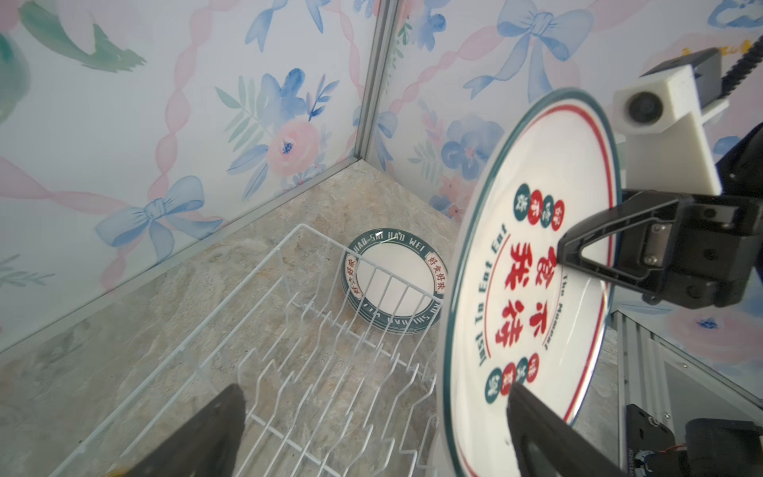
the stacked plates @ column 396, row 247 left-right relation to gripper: right
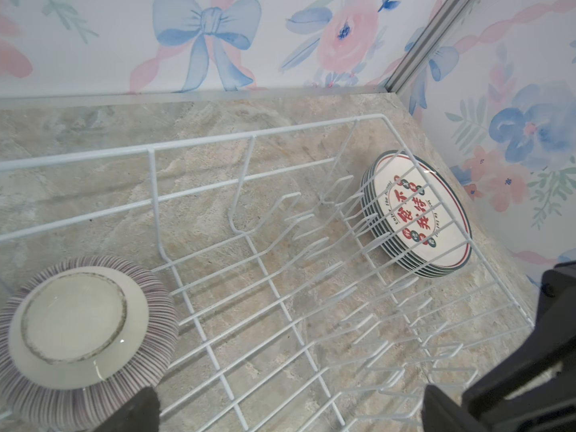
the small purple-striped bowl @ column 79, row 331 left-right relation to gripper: left
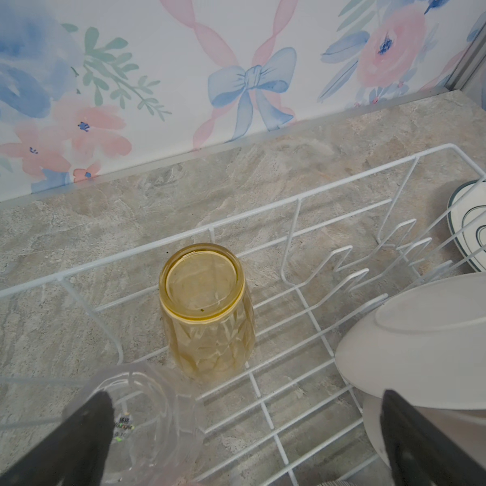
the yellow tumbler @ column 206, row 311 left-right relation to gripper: left
